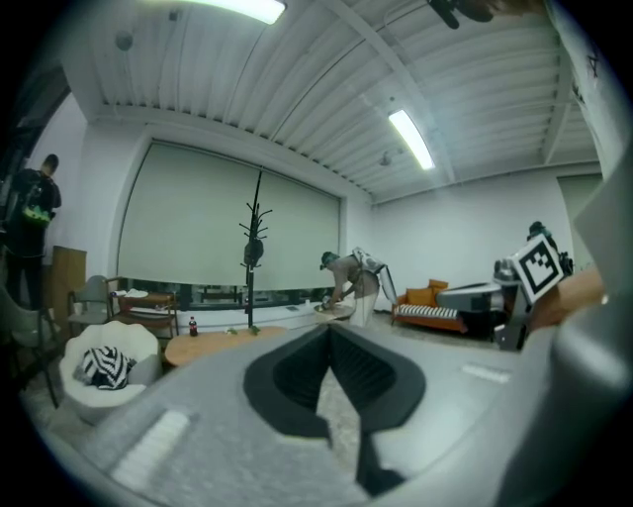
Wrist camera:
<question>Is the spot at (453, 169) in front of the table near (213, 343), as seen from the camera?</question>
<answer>Nope.</answer>
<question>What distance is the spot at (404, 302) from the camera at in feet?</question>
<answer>8.7 feet.</answer>
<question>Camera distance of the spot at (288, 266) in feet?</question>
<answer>7.5 feet.</answer>
